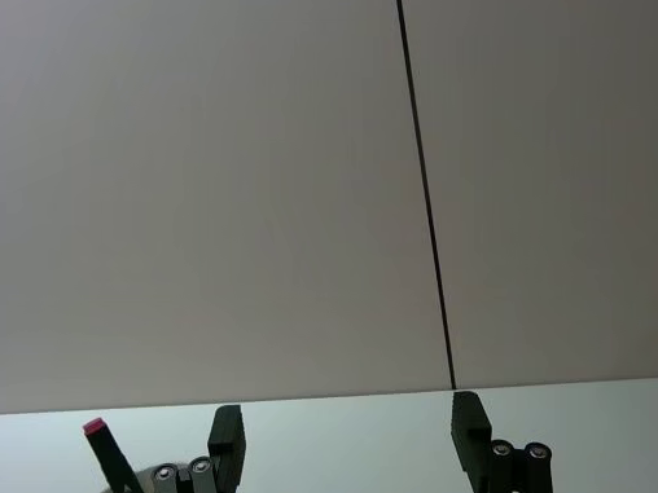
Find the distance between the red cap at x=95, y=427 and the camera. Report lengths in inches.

12.5 inches

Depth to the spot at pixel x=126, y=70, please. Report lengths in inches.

19.3 inches

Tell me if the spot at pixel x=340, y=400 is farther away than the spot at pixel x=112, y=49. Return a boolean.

true

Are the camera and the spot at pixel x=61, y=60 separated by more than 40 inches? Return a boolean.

false

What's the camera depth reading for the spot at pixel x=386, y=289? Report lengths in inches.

20.6 inches

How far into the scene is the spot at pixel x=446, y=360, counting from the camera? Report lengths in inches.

21.3 inches

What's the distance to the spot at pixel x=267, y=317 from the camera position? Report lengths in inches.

22.2 inches

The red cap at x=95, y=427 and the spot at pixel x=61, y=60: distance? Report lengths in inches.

14.3 inches

